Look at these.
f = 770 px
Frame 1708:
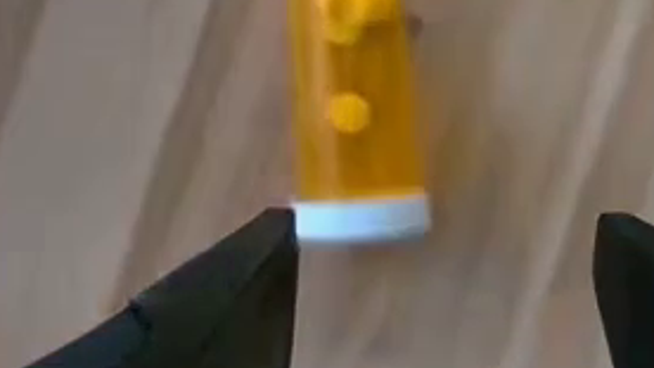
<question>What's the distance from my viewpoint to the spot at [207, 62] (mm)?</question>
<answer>around 157 mm</answer>
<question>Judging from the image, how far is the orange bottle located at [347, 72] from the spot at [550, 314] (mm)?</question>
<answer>around 67 mm</answer>
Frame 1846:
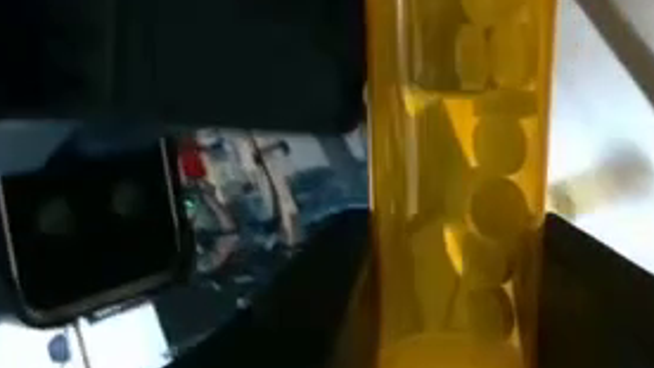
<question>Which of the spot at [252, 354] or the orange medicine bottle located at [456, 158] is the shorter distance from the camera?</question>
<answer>the spot at [252, 354]</answer>
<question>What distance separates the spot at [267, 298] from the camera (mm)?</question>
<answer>around 79 mm</answer>
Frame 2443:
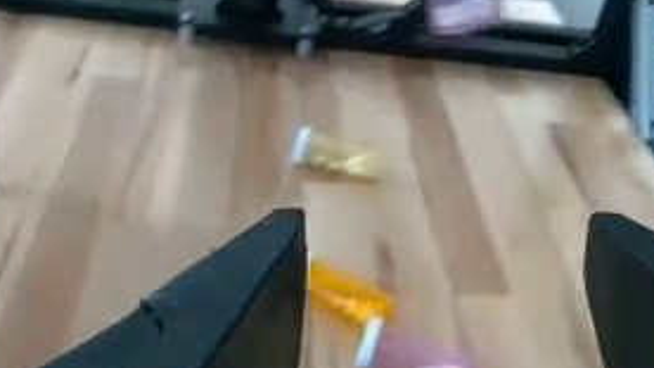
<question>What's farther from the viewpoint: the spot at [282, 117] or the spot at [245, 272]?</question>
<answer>the spot at [282, 117]</answer>
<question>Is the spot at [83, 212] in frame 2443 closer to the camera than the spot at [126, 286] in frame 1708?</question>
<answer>no</answer>
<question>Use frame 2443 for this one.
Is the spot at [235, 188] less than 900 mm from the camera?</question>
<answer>yes</answer>
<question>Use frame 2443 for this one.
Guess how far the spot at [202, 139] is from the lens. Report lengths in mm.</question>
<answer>around 584 mm</answer>
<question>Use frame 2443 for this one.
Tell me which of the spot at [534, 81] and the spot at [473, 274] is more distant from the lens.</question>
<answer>the spot at [534, 81]</answer>
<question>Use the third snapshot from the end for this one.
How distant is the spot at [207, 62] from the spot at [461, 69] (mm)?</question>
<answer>around 52 mm</answer>
